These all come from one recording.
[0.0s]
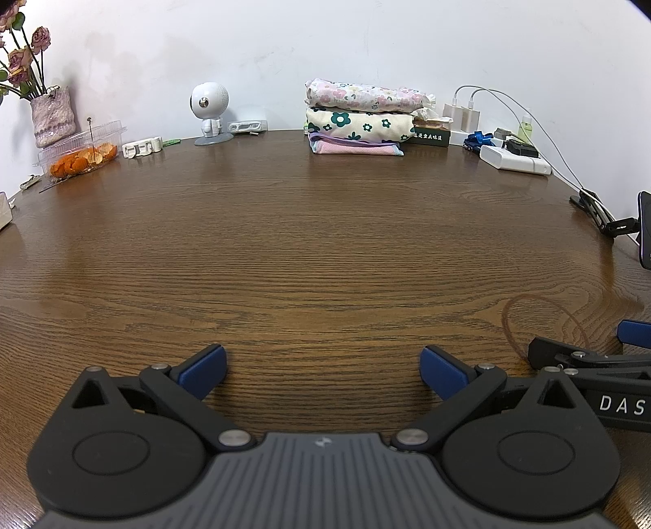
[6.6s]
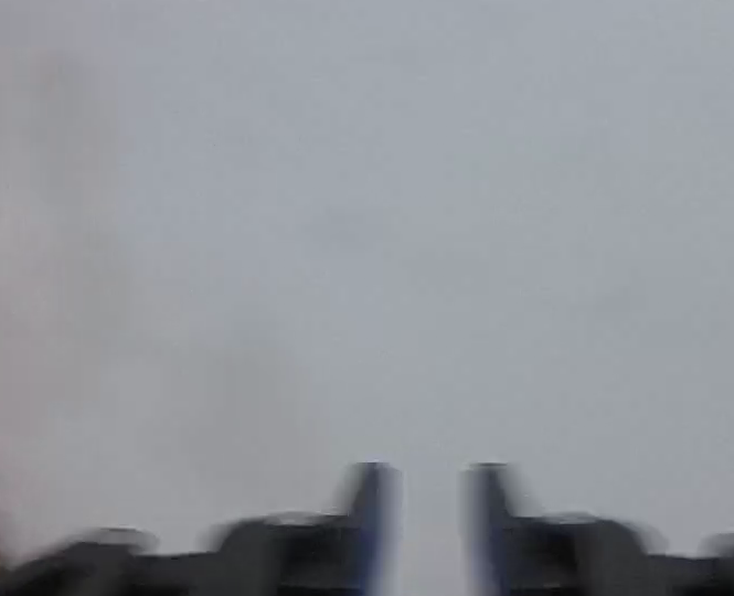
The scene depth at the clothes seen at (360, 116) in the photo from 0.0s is forty-three centimetres.
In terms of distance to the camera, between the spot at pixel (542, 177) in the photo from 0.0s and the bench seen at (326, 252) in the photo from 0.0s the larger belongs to the spot at pixel (542, 177) in the photo from 0.0s.
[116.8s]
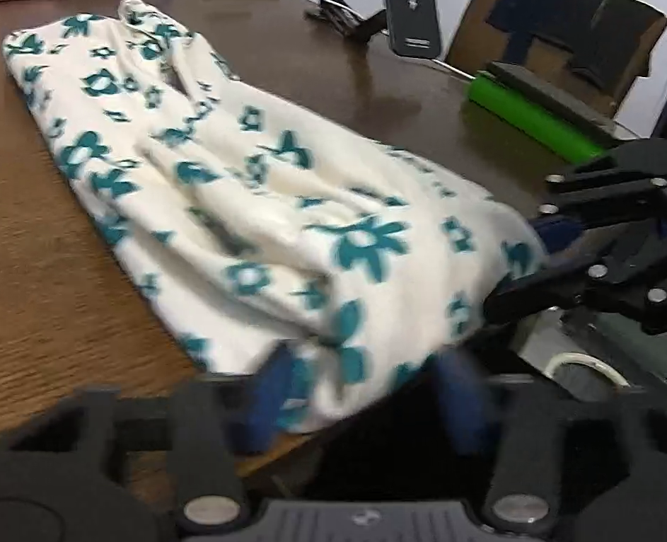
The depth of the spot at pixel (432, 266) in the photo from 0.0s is twenty-two centimetres.
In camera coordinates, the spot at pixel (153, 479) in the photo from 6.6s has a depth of sixty centimetres.
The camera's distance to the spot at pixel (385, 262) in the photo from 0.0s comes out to twenty-two centimetres.
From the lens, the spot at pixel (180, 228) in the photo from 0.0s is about twenty-seven centimetres away.
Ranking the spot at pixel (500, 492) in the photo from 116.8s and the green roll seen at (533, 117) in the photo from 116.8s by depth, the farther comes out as the green roll seen at (533, 117) in the photo from 116.8s.
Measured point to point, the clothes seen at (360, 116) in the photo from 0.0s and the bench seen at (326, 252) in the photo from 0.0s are thirty centimetres apart.
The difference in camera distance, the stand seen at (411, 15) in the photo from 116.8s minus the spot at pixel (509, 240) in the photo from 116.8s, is twenty-six centimetres.
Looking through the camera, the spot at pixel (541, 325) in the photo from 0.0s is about seventeen centimetres away.
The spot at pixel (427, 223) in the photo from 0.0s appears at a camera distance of twenty-seven centimetres.
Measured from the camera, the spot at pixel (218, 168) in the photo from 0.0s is forty-one centimetres away.
